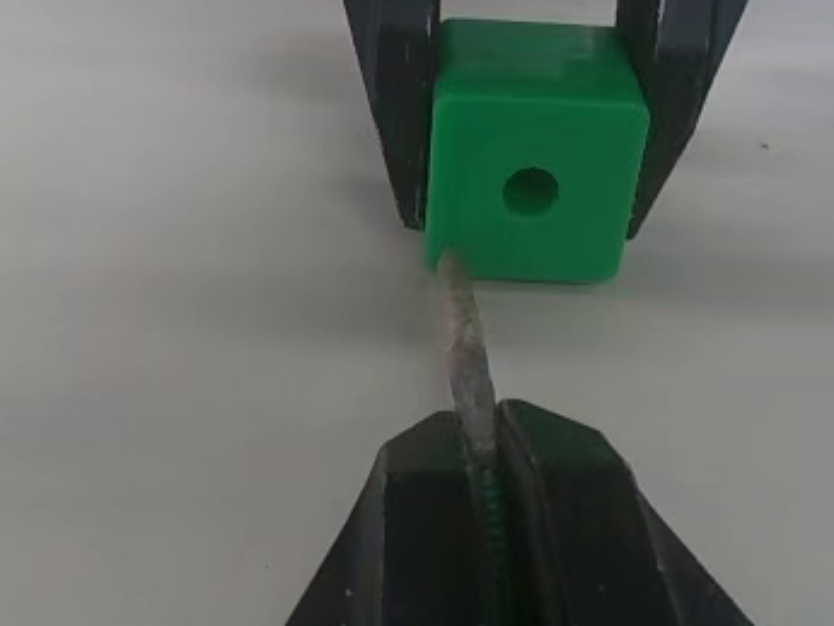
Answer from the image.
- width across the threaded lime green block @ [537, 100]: 3 cm
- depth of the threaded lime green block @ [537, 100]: 12 cm
